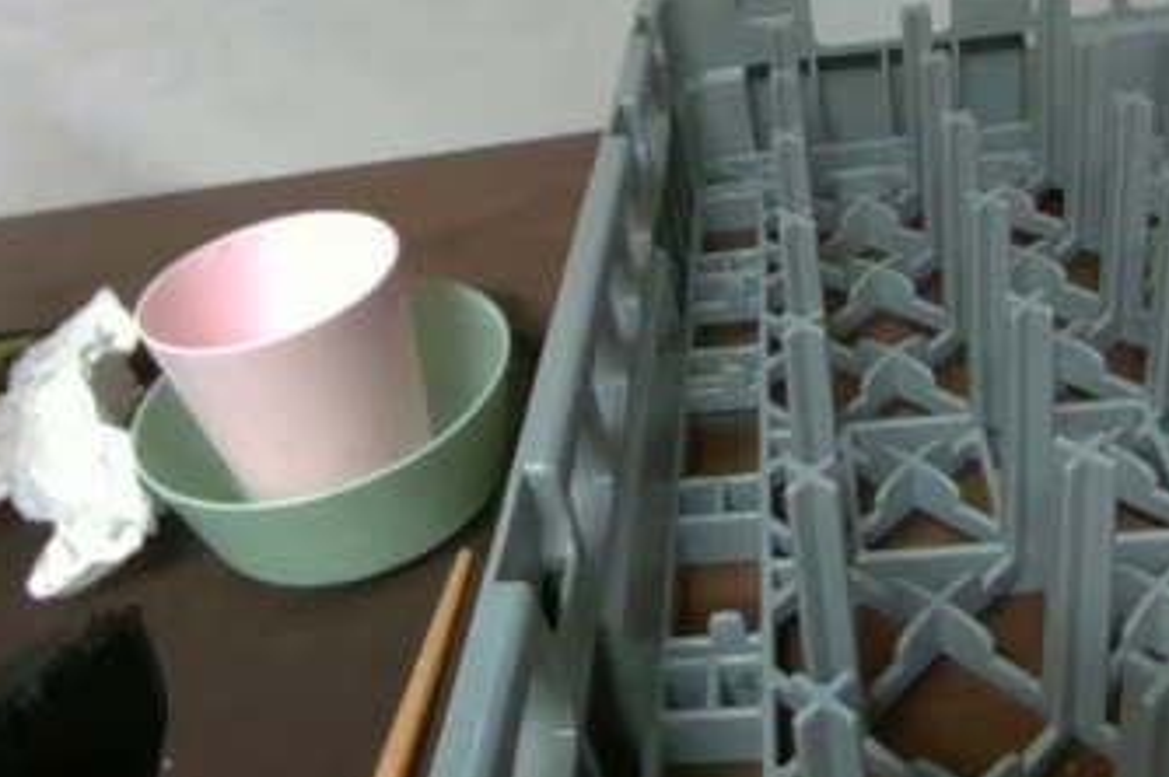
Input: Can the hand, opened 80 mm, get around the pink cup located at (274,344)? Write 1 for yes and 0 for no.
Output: 1
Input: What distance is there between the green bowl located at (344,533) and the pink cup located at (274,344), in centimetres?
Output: 5.9 cm
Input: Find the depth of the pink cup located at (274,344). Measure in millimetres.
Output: 296 mm
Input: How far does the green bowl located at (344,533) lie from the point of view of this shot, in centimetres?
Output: 31.8 cm
